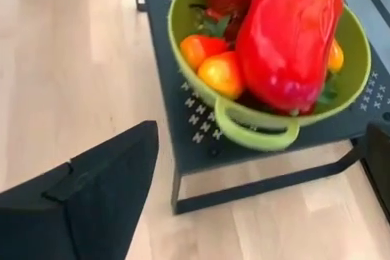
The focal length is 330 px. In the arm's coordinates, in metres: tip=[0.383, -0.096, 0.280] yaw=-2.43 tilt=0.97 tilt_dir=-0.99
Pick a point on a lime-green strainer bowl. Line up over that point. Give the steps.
Lime-green strainer bowl: at (256, 128)
Spot straight below the gripper: (193, 250)
Error right in the image ≈ 0.018 m
Error up in the image ≈ 0.042 m
Image right, in the arm's axes = (cos(yaw), sin(yaw)) = (cos(-2.43), sin(-2.43)) = (-0.757, -0.653)
Image up, in the arm's axes = (-sin(yaw), cos(yaw)) = (0.653, -0.757)
Move = error right × image right + error up × image up = 0.018 × (-0.757, -0.653) + 0.042 × (0.653, -0.757) = (0.014, -0.044) m
Target = tip + move = (0.383, -0.096) + (0.014, -0.044) = (0.397, -0.140) m
Length of the move = √(0.014² + (-0.044)²) = 0.046 m
Lined up already (within 0.02 m)? 0.046 ≥ 0.02, so no
